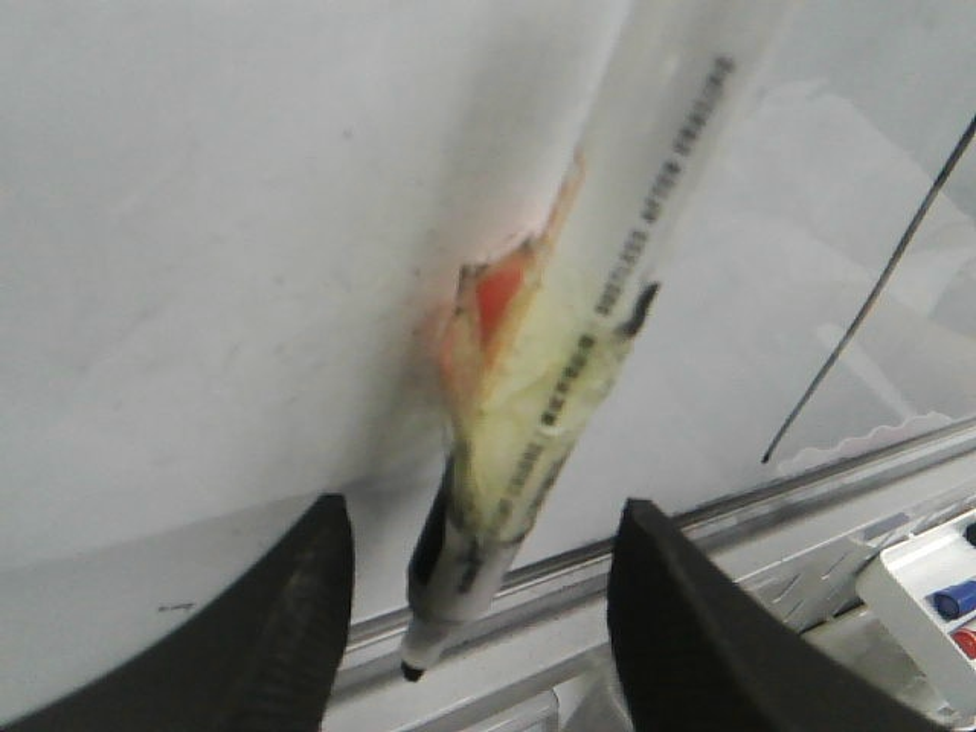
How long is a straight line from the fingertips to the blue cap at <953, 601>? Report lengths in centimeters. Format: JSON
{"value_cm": 42.0}

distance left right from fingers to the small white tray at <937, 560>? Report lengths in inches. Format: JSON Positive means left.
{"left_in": -10.7}

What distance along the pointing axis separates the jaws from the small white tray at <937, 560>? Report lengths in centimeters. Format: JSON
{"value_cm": 27.8}

